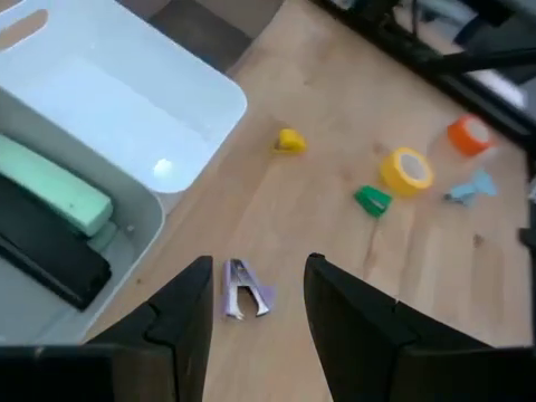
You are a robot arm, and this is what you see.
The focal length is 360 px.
(1) Which appears later when sweeping across the photo from left to right, the purple stapler remover or the black stapler @ (x=3, y=218)?
Solution: The purple stapler remover
(2) When the black stapler @ (x=3, y=218) is dragged toward the photo's centre, which side of it trails, right or left?
Solution: Left
(3) Reading the objects left to right like words in a sentence, does the purple stapler remover come after or before the green stapler @ (x=41, y=183)?
Solution: After
(4) Counting pixel rows from the top of the image, which of the green stapler @ (x=41, y=183) or the purple stapler remover has the higher row index?
Solution: The purple stapler remover
